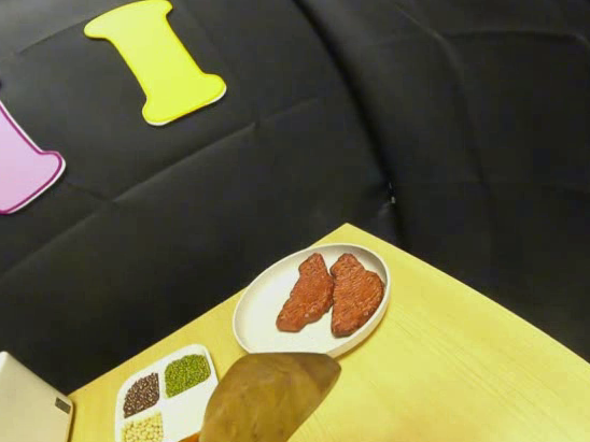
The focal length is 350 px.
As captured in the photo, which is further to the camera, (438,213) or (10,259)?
(438,213)

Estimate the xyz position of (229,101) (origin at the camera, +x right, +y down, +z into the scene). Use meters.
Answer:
(-0.112, -0.266, 0.626)

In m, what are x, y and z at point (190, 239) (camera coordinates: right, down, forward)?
(-0.195, 0.036, 0.622)

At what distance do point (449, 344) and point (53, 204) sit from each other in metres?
0.63

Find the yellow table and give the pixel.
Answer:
(503, 428)

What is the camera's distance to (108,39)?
19.59 inches

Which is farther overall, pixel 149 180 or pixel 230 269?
pixel 230 269

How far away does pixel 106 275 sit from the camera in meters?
0.55

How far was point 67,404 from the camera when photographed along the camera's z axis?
15.12 inches

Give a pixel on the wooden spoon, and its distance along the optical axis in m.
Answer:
(257, 415), 0.085 m

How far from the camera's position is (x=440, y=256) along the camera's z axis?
855 millimetres

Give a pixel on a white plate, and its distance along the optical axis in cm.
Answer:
(257, 310), 45.2 cm

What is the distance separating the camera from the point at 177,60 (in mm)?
567

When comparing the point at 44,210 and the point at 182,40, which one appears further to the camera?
the point at 182,40

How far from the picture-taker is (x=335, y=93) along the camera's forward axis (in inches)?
28.89

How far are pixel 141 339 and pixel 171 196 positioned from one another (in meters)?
0.33

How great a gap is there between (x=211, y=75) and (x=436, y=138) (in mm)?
472

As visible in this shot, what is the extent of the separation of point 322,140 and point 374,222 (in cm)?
25.5

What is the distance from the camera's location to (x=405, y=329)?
0.34 m

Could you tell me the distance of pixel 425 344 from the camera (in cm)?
30.6
